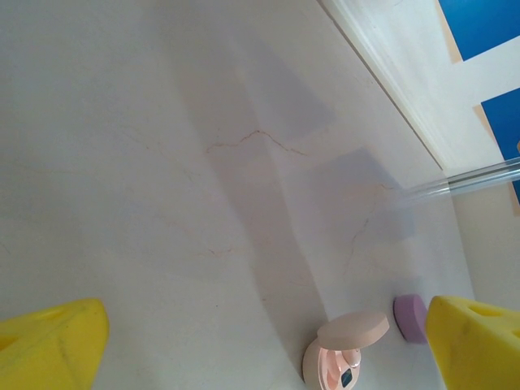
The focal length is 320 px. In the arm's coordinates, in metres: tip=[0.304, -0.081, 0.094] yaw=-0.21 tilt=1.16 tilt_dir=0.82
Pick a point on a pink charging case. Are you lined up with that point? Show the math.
Pink charging case: pixel (345, 357)
Spot straight below the gripper: (128, 326)
Offset right in the picture ≈ 0.158 m
Offset up in the picture ≈ -0.015 m
Picture right, in the arm's axes = (cos(yaw), sin(yaw)) = (cos(-0.21), sin(-0.21)) = (0.978, -0.208)
Picture up, in the arm's axes = (-sin(yaw), cos(yaw)) = (0.208, 0.978)
Move = offset right * picture right + offset up * picture up = 0.158 * (0.978, -0.208) + (-0.015) * (0.208, 0.978) = (0.151, -0.048) m
Target = tip + move = (0.304, -0.081) + (0.151, -0.048) = (0.455, -0.129) m
Length of the move = sqrt(0.151^2 + (-0.048)^2) = 0.158 m
Lined up (within 0.02 m)? 0.158 >= 0.02, so no
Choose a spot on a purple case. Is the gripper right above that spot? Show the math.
Purple case: pixel (409, 317)
Spot straight below the gripper: (128, 326)
Offset right in the picture ≈ 0.305 m
Offset up in the picture ≈ 0.021 m
Picture right, in the arm's axes = (cos(yaw), sin(yaw)) = (cos(-0.21), sin(-0.21)) = (0.978, -0.208)
Picture up, in the arm's axes = (-sin(yaw), cos(yaw)) = (0.208, 0.978)
Move = offset right * picture right + offset up * picture up = 0.305 * (0.978, -0.208) + 0.021 * (0.208, 0.978) = (0.303, -0.043) m
Target = tip + move = (0.304, -0.081) + (0.303, -0.043) = (0.607, -0.124) m
Length of the move = sqrt(0.303^2 + (-0.043)^2) = 0.306 m
Lined up (within 0.02 m)? 0.306 >= 0.02, so no
